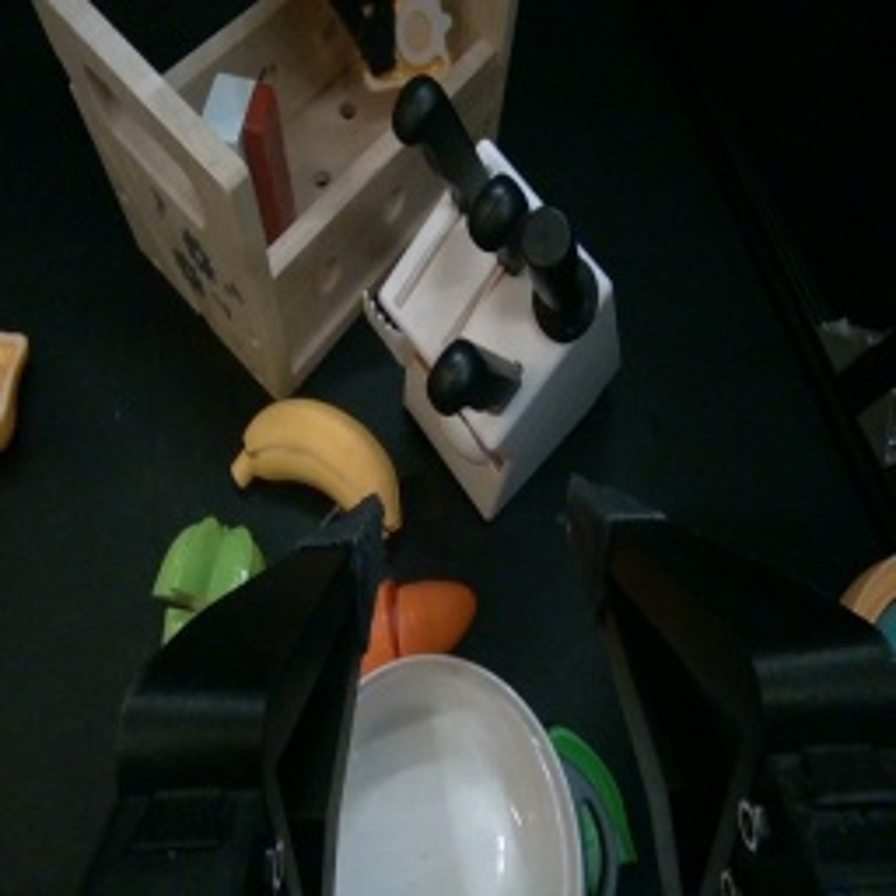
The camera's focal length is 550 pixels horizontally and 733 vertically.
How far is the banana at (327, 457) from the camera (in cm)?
27.8
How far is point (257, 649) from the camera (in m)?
0.080
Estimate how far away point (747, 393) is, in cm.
34.6
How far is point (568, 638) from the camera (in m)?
0.278
